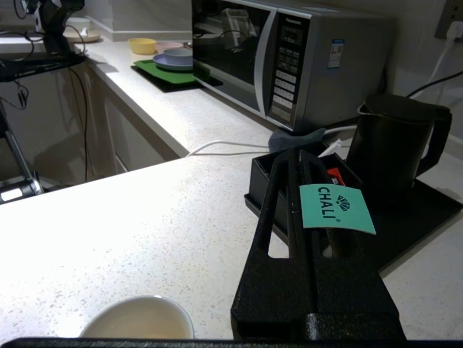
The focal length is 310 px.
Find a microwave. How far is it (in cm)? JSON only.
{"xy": [290, 56], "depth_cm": 66.3}
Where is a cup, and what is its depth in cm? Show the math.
Location: (146, 317)
Endpoints: (95, 317), (189, 317)
Apparent span = 189 - 95 = 94 px
Real span ≈ 7.6 cm
Depth = focal length * real span / apparent span = 310 * 7.6 / 94 = 25.1 cm
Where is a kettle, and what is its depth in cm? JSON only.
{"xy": [397, 121], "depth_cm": 47.8}
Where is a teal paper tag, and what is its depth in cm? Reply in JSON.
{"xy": [333, 203], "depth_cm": 9.5}
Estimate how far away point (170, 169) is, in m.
0.609
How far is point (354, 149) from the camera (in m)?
0.549
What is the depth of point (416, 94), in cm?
82.0
